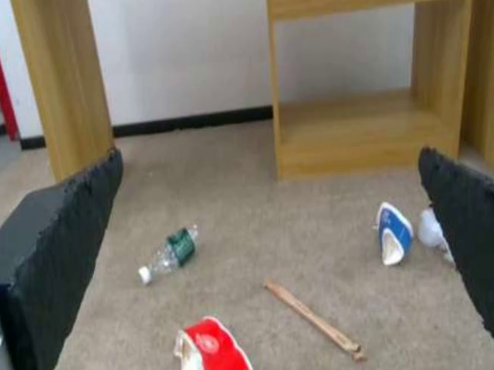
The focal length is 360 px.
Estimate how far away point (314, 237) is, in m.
0.961
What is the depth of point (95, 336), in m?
0.788
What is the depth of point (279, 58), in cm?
158.8
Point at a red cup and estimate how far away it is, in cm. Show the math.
Pixel: (210, 353)
Opposite edges: (180, 367), (236, 341)
Apparent size = sqrt((236 - 180)**2 + (367 - 341)**2) = 62 px
Physical size ~ 11.1 cm
Depth = focal length * physical size / apparent size = 360 * 11.1 / 62 = 64.5 cm
